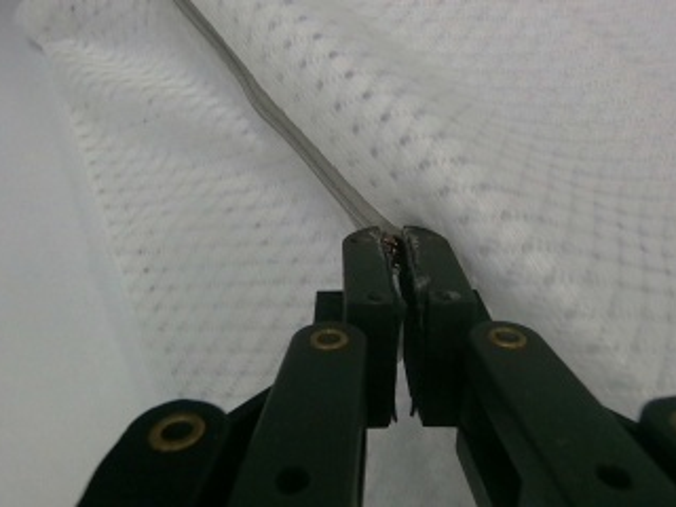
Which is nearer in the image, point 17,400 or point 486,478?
point 486,478

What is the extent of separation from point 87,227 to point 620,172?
0.572ft

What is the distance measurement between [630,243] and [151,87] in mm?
172

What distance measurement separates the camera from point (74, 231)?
0.167 meters

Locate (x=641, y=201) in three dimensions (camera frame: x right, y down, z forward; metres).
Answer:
(0.085, -0.014, 0.123)

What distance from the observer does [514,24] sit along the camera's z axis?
0.148 metres

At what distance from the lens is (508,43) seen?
14.7 centimetres

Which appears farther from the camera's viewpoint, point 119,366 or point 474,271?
point 119,366

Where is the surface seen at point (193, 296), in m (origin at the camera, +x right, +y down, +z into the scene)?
(-0.045, 0.014, 0.147)

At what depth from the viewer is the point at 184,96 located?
173 mm

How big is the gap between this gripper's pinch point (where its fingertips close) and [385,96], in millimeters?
48

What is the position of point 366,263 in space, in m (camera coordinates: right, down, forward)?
(0.006, 0.002, 0.088)

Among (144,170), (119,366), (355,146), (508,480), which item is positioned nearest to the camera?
(508,480)

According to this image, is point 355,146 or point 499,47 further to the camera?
point 499,47

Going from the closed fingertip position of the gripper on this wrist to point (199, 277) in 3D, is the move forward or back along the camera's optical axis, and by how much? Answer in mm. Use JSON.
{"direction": "forward", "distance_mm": 38}

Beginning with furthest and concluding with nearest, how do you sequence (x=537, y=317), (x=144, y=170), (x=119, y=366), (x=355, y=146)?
(x=144, y=170)
(x=119, y=366)
(x=355, y=146)
(x=537, y=317)

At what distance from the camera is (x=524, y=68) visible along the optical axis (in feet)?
0.470

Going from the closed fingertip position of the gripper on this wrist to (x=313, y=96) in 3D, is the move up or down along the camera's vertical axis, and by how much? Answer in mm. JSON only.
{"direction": "up", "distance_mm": 51}

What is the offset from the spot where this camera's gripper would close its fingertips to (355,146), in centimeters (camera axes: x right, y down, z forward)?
(-1.0, -3.5, 1.2)

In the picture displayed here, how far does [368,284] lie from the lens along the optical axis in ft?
0.266

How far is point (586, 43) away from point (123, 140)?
0.542 ft

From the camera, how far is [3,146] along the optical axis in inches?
7.50

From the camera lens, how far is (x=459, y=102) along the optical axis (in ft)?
0.477

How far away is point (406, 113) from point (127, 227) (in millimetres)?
106

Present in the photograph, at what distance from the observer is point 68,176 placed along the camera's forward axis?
177 mm

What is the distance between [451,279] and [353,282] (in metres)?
0.017
